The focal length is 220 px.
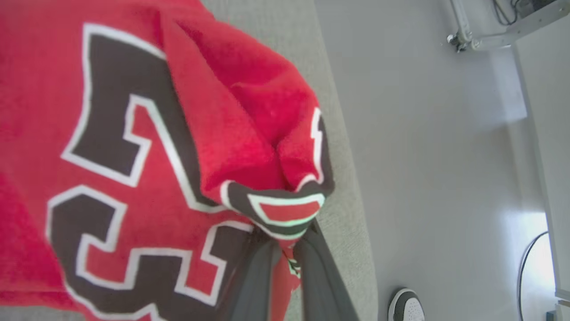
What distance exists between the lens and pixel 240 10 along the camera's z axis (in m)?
0.17

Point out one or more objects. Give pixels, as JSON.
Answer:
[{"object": "garment", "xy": [147, 147]}]
